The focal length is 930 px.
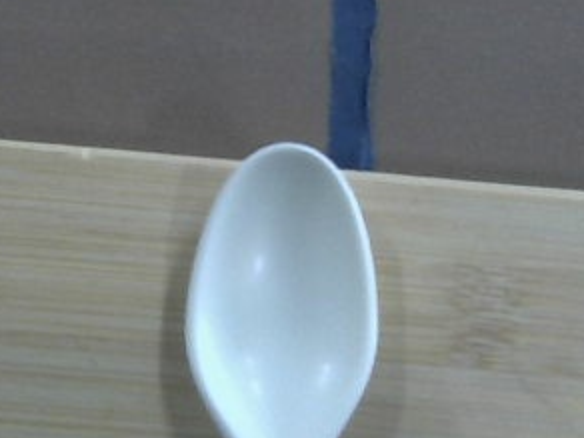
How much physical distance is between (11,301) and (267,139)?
0.060 m

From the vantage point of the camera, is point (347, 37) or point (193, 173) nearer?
point (193, 173)

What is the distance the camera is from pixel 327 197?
0.544 ft

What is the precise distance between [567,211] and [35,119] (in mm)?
107

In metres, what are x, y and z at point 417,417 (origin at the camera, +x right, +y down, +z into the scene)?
(0.022, 0.035, 0.174)

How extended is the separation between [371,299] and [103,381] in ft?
0.166

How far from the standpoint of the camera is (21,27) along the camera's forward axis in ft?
0.625

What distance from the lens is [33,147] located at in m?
0.174

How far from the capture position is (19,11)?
0.191 metres

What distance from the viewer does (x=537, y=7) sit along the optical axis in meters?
0.200

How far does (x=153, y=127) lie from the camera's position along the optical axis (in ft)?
0.625

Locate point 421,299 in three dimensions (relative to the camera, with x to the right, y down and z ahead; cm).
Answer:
(2.4, 1.5, 17.6)

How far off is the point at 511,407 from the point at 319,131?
6.5cm

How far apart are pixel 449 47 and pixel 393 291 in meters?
0.056

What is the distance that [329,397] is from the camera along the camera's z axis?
16.1 centimetres

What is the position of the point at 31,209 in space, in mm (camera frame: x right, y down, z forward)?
(-49, -2, 173)

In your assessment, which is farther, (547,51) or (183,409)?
(547,51)

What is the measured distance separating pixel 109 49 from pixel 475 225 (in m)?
0.083

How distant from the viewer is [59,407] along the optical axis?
169mm

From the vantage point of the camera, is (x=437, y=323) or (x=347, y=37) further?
(x=347, y=37)

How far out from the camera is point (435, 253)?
0.582ft
